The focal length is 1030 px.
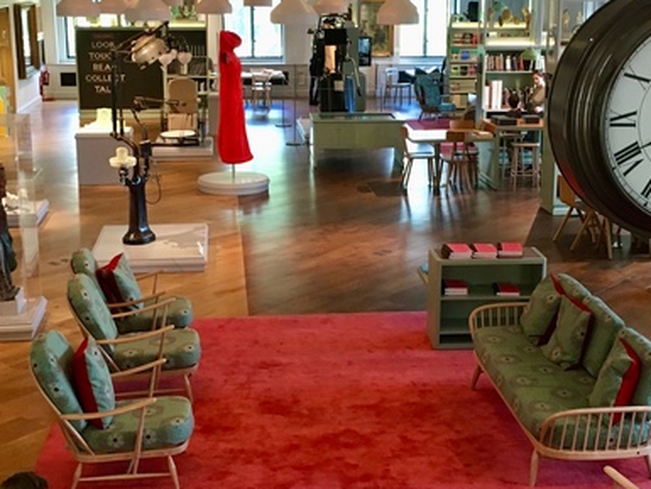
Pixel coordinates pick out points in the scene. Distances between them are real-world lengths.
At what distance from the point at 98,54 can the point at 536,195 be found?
8597 millimetres

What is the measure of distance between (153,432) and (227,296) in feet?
13.0

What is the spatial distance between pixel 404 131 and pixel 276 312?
258 inches

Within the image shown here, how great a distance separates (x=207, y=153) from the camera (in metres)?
17.5

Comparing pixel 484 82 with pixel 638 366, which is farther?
pixel 484 82

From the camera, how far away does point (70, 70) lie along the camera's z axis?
26251mm

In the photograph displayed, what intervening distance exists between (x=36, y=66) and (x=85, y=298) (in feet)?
62.3

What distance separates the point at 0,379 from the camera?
8144 mm

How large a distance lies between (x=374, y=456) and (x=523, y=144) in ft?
31.1

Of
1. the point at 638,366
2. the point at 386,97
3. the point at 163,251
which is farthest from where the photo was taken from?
the point at 386,97

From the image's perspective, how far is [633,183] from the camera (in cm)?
224

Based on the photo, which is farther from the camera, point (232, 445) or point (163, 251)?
point (163, 251)

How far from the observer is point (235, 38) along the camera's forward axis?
14.8 meters

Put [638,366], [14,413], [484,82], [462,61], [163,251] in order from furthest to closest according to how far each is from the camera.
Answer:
[462,61] > [484,82] > [163,251] > [14,413] > [638,366]

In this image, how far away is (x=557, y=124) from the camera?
2.34 m

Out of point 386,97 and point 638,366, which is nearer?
point 638,366

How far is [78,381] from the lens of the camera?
6282mm

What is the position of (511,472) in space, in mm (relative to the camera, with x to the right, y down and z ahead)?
(1171, 1434, 6484)

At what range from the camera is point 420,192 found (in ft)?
49.0

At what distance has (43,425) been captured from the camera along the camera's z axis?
7.32 metres

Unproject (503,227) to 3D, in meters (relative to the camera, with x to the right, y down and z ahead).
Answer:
(2.21, -0.21, 12.76)

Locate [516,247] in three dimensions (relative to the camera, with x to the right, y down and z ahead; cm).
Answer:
(164, 3, 877)

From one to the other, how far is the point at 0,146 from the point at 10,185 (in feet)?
1.14
